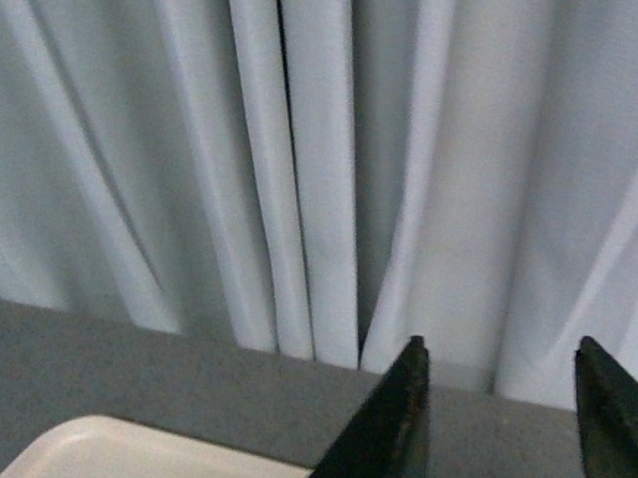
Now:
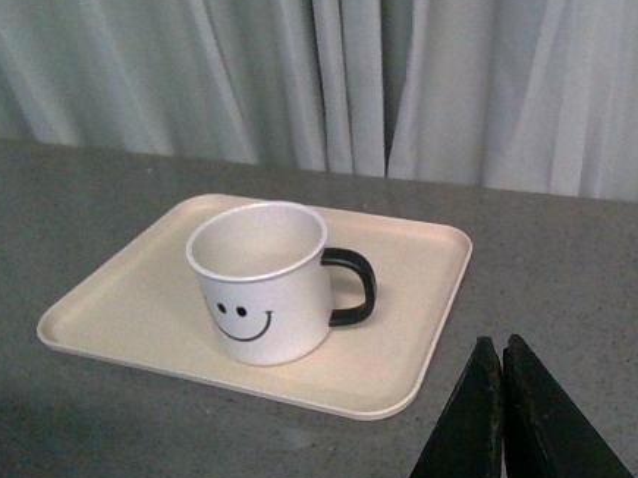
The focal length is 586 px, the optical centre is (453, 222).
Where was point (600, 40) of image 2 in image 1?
out of view
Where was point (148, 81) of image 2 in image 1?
[23, 217]
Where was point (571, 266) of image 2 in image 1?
out of view
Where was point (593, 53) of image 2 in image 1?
out of view
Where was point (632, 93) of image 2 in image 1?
out of view
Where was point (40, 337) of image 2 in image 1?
out of view
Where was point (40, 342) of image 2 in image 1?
out of view
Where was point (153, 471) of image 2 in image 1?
out of view
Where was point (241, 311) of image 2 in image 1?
out of view
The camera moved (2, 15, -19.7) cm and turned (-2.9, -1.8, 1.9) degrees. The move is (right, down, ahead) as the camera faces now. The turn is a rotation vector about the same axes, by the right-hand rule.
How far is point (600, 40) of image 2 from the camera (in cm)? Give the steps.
In image 1: out of view, so can't triangulate
Estimated depth ≈ 52.9 cm
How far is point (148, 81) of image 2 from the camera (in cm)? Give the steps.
In image 1: (23, 217)
Lens distortion: small
Without the rotation = (23, 217) rotated by (2.9, 1.8, -1.9) degrees = (50, 201)
Parallax in y = 201 - 81 = 120 px
Pixels from centre = 201 - 222 = -21 px
Depth = (focal length · move down - pixels from centre · move ahead) / parallax = (586 · 15 - (-21) · (-19.7)) / 120 = (8790 - 413.7) / 120 = 8376.3 / 120 = 69.8 cm
